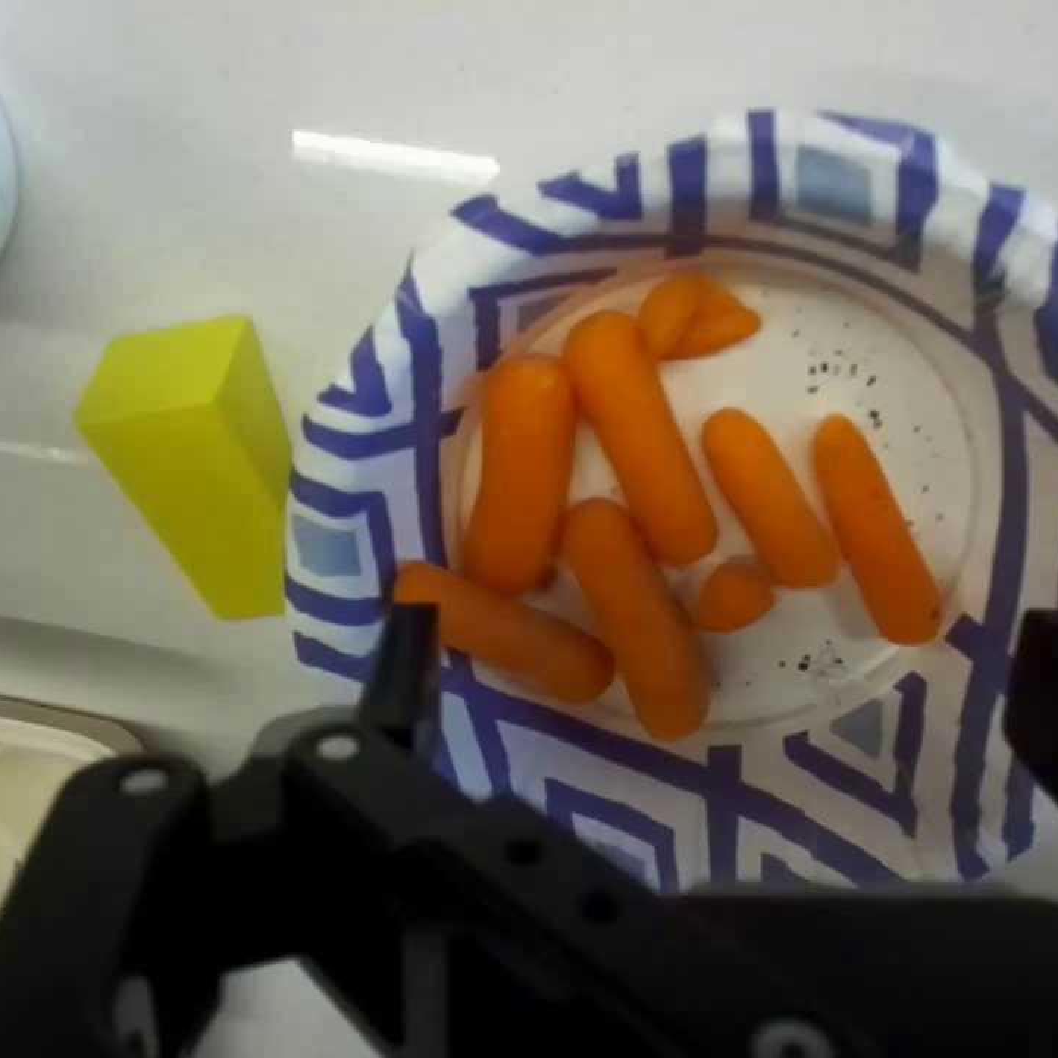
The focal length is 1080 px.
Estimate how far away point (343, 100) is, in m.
0.189
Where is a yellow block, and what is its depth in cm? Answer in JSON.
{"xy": [175, 416], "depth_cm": 19.1}
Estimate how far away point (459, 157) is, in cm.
19.1
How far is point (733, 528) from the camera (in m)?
0.209
